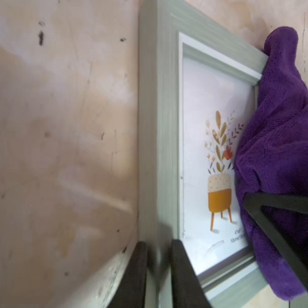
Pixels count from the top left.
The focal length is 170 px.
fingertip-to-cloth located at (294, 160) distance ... 10.4 cm.
